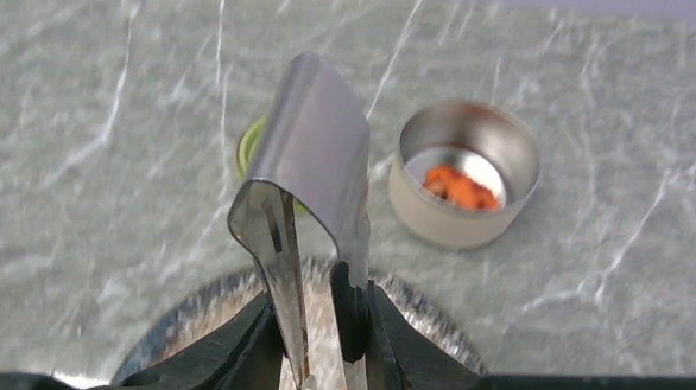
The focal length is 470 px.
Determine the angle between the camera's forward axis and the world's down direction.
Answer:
34 degrees
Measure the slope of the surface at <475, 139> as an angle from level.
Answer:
80 degrees
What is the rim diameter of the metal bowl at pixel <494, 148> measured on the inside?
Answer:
109 mm
